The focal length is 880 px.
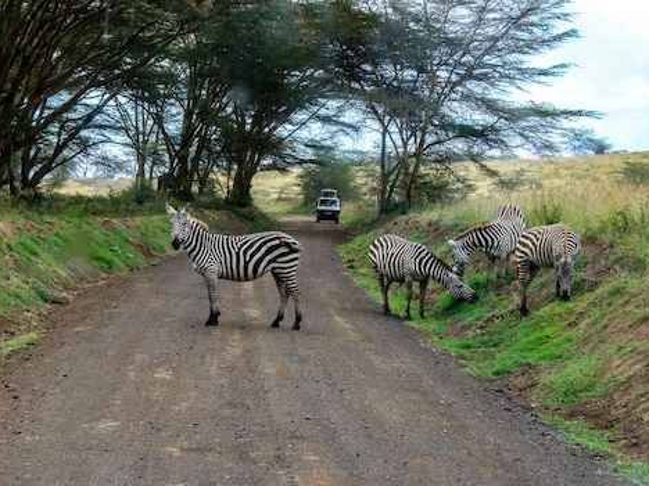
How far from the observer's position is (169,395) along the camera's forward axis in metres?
8.46

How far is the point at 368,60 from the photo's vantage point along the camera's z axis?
35791mm

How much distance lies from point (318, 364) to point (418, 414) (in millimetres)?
2255

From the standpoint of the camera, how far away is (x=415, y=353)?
1195cm

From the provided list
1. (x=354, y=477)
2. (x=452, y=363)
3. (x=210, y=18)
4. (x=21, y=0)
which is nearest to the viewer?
(x=354, y=477)

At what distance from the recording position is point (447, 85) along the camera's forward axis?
3441cm

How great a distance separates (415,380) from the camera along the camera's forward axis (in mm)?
10091

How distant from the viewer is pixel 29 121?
22.9 metres

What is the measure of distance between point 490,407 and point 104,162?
33738 mm

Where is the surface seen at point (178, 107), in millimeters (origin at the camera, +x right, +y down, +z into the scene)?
(-6733, -6255, 40038)

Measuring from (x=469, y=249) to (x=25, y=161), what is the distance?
1904 centimetres

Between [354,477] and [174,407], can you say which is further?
[174,407]

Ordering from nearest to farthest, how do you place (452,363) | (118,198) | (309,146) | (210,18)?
(452,363)
(210,18)
(118,198)
(309,146)

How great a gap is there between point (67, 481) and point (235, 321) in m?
7.37

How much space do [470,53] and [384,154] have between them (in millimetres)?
8673

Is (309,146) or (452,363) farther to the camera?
(309,146)

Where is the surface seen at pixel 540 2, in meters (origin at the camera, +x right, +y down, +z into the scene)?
(7.43, -8.32, 30.50)

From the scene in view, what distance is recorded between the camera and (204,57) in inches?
1173

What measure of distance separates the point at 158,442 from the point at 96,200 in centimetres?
2484

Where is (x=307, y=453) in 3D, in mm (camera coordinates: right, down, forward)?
(-134, 1627, 6754)

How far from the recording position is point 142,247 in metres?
24.2

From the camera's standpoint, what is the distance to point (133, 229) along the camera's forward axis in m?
25.8

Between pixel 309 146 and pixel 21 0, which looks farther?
pixel 309 146
